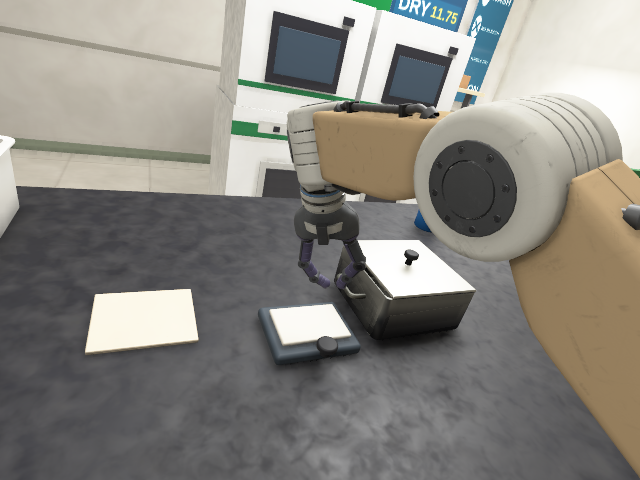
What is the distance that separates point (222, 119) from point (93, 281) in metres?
1.88

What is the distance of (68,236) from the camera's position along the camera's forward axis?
79.8 cm

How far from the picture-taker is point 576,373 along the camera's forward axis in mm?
203

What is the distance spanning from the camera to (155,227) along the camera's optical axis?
905 millimetres

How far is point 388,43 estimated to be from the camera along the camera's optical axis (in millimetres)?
2201

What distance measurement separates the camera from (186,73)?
3.19 meters

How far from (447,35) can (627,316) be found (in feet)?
8.49

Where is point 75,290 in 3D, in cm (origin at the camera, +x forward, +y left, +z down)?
(66.1, 43.4, 9.0)

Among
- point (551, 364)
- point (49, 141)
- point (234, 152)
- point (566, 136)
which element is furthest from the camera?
point (49, 141)

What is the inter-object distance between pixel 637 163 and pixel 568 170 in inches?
158.57

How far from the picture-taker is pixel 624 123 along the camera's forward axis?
10.754ft

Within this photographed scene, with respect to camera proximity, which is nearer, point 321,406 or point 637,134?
point 321,406

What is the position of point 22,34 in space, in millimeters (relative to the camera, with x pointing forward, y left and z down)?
(2685, 2146, -1482)

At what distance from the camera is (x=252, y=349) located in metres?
0.63

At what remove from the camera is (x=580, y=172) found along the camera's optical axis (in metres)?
0.19

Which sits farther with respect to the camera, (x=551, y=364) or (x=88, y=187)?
(x=88, y=187)

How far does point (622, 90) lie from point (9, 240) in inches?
172.01

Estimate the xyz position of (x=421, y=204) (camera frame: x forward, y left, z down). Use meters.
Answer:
(0.245, -0.067, -0.023)

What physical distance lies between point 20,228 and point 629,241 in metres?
0.99

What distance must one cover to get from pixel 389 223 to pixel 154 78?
2.81m

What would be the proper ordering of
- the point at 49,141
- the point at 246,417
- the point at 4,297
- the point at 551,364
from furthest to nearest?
the point at 49,141 > the point at 551,364 > the point at 4,297 > the point at 246,417

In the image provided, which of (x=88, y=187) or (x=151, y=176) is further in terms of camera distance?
(x=151, y=176)

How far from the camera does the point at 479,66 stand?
13.607 feet
